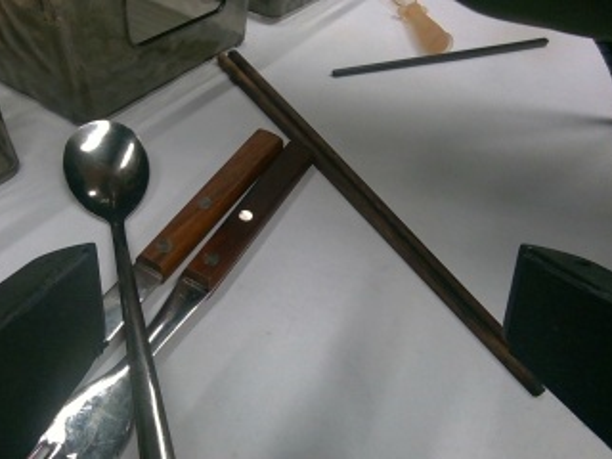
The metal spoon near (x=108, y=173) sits 17.2 centimetres from the camera.
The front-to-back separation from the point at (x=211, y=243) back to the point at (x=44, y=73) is 2.8 centimetres.
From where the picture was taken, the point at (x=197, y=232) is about 16.2 centimetres away.
